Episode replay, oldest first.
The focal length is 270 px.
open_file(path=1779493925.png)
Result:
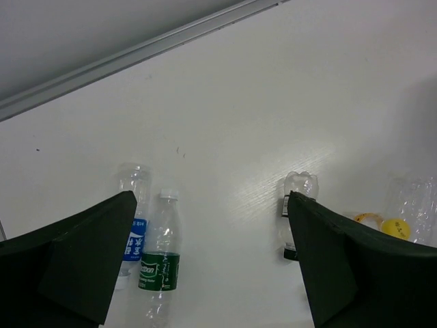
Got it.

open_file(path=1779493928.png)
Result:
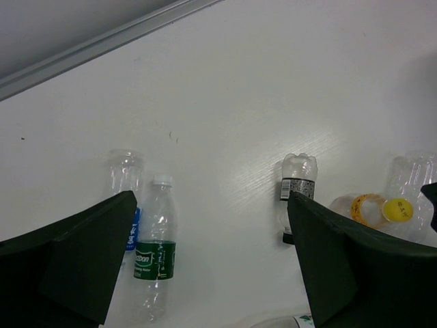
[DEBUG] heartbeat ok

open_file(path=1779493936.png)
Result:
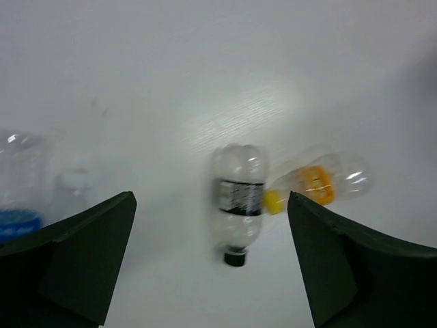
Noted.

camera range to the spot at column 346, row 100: 412 mm
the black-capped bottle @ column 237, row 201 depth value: 321 mm
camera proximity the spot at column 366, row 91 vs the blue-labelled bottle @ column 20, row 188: The blue-labelled bottle @ column 20, row 188
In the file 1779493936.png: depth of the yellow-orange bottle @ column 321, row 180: 349 mm
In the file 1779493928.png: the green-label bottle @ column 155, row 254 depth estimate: 413 mm
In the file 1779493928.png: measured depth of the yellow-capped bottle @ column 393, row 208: 355 mm
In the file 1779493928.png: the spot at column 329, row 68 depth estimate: 556 mm
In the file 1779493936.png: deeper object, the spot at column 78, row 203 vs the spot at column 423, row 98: The spot at column 423, row 98
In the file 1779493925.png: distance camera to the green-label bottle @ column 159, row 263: 428 mm
